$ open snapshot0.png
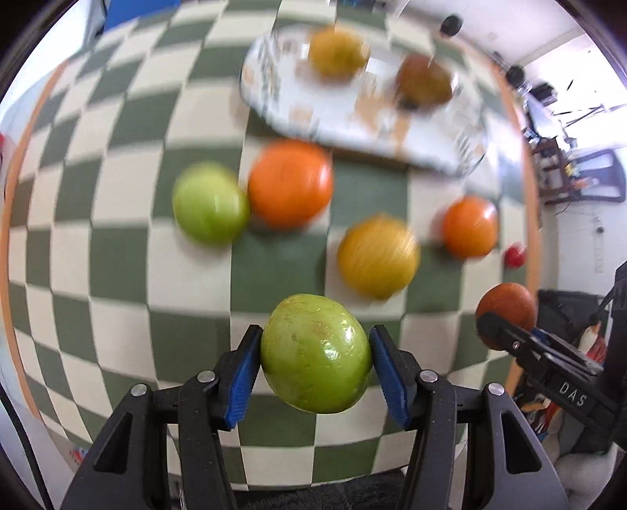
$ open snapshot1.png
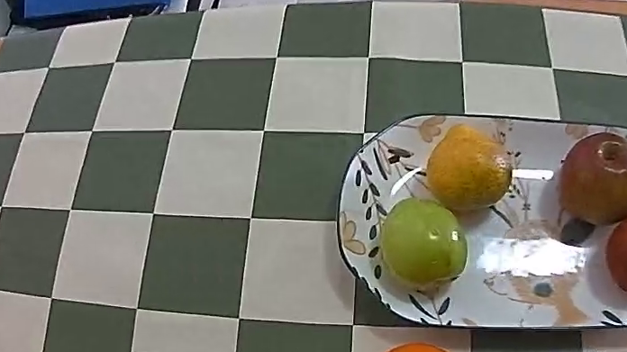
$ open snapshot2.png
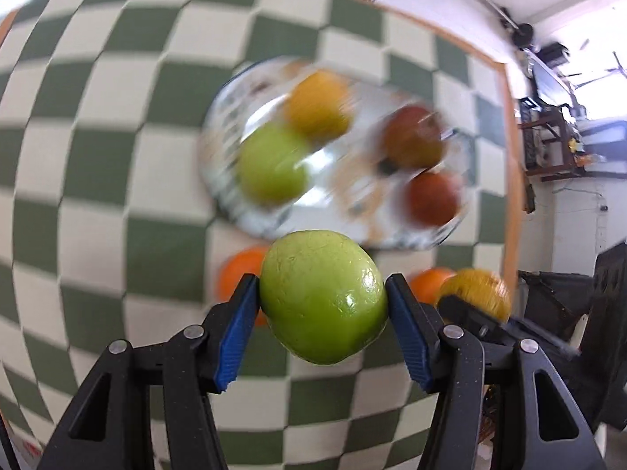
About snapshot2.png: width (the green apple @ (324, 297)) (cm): 5.1
